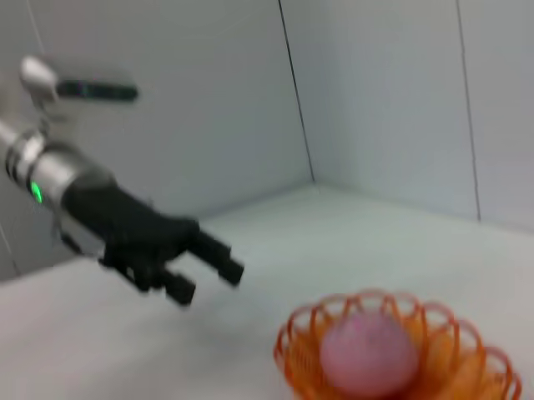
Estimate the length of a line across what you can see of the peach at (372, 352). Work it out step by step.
Actual span ≈ 6.2 cm
Opposite edges: (329, 381), (405, 331)
Span in pixels = √((405 - 329)² + (381 - 331)²) = 91 px
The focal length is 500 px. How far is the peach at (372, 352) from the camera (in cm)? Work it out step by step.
Depth = focal length × actual span / span in pixels = 500 × 6.2 / 91 = 34.1 cm
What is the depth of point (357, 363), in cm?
33.4
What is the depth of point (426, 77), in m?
0.640
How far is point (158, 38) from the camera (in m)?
0.826
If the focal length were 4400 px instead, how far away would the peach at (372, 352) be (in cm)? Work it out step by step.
Depth = focal length × actual span / span in pixels = 4400 × 6.2 / 91 = 299.8 cm
